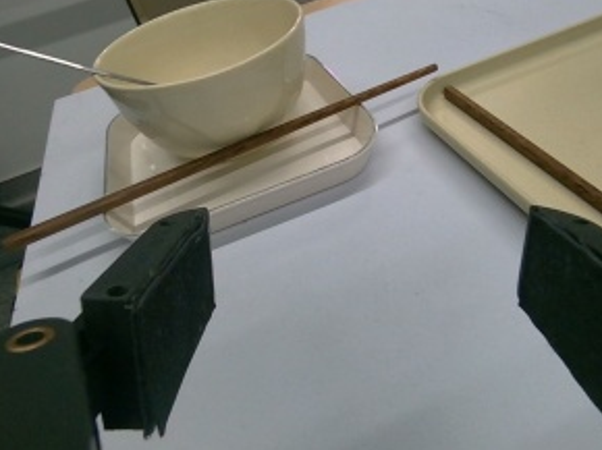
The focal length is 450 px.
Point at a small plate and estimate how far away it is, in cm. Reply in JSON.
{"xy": [306, 152], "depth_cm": 26.2}
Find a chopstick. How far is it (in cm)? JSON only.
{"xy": [192, 166], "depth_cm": 23.6}
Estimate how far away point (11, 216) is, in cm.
119.5
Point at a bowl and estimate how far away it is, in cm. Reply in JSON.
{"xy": [216, 50], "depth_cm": 30.3}
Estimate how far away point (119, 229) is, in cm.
22.4
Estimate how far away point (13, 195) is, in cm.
143.6
